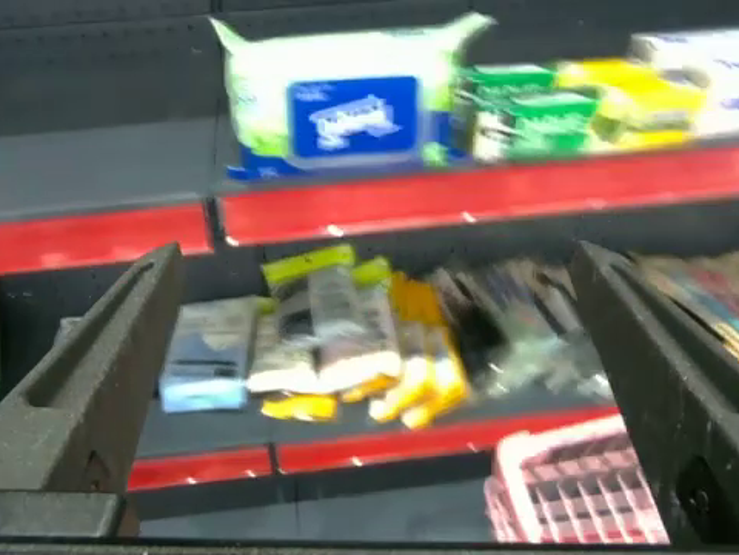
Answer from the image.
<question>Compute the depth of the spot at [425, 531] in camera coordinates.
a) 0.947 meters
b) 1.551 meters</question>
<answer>a)</answer>
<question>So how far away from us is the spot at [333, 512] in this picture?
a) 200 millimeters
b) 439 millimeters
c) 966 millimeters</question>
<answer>c)</answer>
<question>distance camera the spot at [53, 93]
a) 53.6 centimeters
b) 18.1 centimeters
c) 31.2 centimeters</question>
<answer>a)</answer>
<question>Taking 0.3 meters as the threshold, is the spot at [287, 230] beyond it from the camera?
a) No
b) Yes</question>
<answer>b)</answer>
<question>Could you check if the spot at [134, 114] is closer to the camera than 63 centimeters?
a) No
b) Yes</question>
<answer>b)</answer>
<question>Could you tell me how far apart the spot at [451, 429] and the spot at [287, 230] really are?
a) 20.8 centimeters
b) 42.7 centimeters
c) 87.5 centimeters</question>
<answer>b)</answer>
